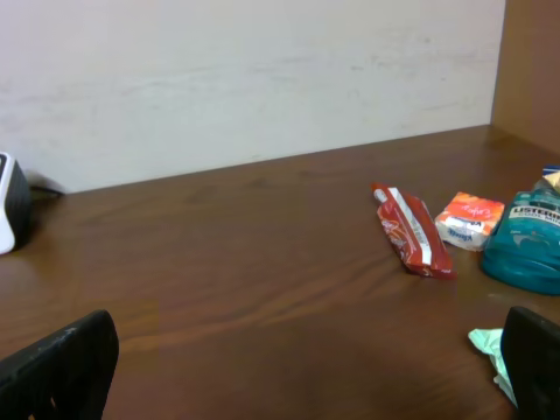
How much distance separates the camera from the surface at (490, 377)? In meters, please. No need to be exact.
0.26 m.
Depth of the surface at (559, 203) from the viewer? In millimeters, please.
376 mm.
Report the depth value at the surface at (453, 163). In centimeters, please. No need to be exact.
56 cm.
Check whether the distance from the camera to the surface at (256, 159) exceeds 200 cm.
No.
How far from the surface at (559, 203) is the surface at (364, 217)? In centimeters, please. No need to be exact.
21 cm.
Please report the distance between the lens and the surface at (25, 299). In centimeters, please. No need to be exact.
39 cm.
